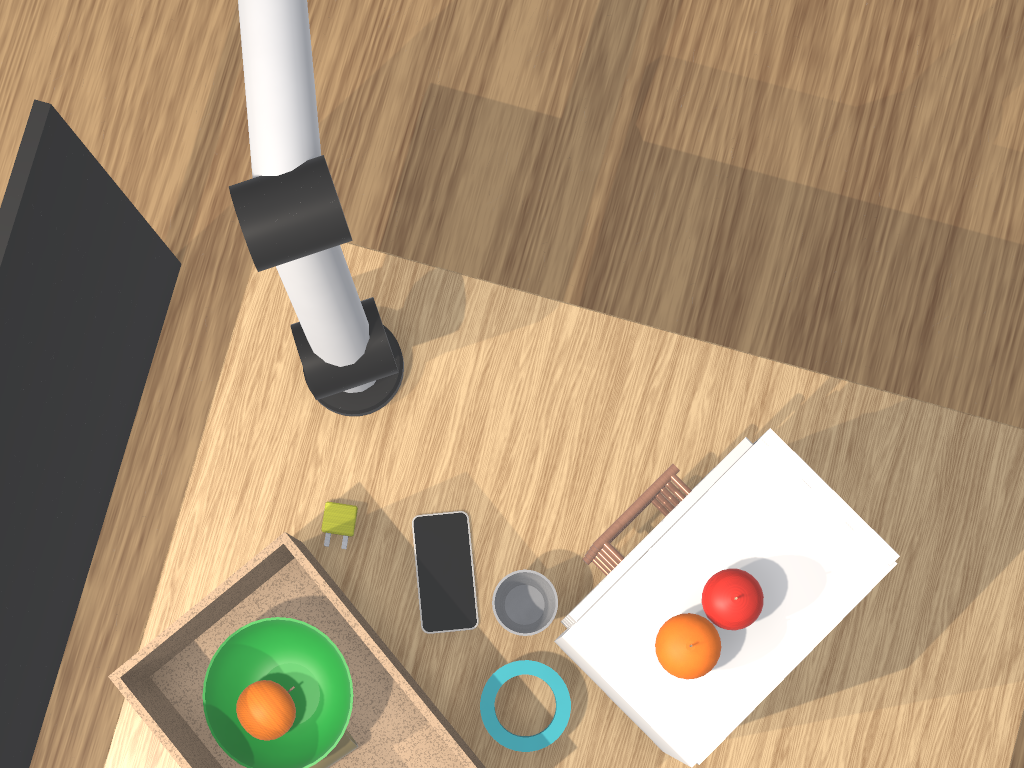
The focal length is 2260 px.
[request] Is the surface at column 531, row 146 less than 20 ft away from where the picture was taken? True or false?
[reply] True
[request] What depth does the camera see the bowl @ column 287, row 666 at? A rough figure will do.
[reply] About 9 ft
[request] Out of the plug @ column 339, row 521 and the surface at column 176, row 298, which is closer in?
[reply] The plug @ column 339, row 521
